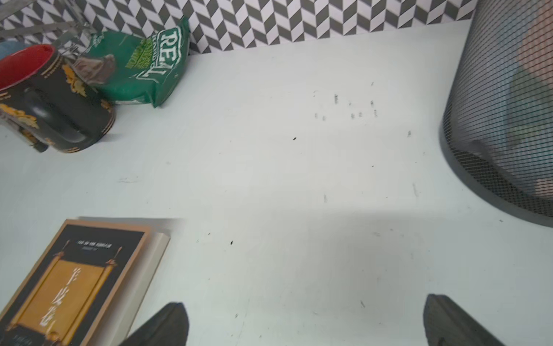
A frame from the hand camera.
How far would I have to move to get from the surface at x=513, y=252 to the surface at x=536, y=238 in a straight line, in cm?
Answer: 2.6 cm
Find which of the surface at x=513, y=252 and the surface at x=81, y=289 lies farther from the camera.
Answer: The surface at x=81, y=289
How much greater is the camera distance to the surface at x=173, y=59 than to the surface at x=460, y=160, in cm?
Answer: 17.8 cm
